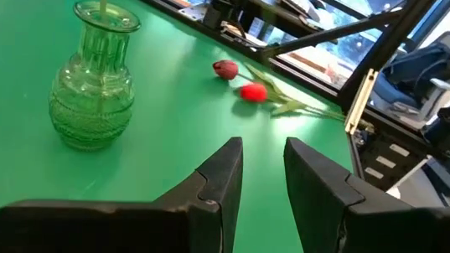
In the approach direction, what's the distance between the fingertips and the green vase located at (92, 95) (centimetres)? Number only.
12.3
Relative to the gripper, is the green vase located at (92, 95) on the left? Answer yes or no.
Yes.
